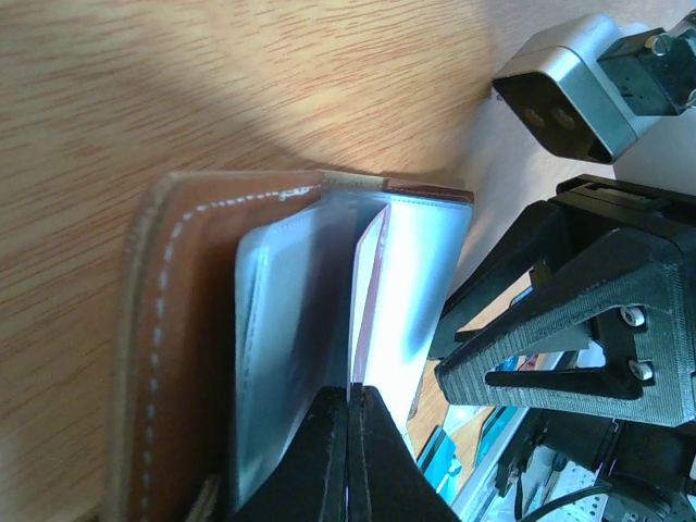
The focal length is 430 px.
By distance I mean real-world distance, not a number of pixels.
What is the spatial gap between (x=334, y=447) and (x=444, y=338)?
0.374ft

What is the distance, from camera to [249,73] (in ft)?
0.277

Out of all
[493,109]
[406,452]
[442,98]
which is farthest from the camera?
[493,109]

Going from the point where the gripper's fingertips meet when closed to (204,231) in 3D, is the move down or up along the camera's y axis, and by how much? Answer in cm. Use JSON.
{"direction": "up", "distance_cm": 3.9}

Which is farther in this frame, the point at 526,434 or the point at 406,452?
the point at 526,434

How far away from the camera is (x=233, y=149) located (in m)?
0.087

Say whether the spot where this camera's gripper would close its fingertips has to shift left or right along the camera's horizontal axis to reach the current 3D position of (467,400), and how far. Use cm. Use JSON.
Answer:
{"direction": "right", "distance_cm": 4.3}

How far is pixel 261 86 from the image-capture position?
8.8 centimetres

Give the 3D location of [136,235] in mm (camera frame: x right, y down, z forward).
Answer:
(-36, -4, 74)

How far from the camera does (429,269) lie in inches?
5.87

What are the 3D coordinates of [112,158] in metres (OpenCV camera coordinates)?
(-0.039, -0.017, 0.071)

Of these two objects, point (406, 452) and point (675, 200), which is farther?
point (675, 200)

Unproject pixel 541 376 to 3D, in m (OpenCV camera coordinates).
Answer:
(0.070, 0.042, 0.151)

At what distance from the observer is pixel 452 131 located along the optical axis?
0.150 m

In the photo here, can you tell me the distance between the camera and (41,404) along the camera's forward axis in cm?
7.5

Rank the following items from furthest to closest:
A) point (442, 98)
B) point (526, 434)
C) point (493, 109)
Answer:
1. point (526, 434)
2. point (493, 109)
3. point (442, 98)

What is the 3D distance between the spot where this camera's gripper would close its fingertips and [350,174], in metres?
0.061

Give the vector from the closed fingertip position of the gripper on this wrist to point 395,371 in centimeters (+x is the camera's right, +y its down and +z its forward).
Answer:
(1.8, 0.7, 5.9)

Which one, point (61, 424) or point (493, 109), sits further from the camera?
point (493, 109)

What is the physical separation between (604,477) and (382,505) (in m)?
0.459

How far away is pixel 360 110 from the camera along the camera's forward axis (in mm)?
112

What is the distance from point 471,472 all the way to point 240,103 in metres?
0.356

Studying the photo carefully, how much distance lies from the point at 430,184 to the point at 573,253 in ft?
0.235

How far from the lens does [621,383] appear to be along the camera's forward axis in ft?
0.474

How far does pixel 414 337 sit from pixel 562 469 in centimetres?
66.4

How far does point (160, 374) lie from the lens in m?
0.076

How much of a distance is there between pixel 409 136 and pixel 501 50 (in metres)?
0.062
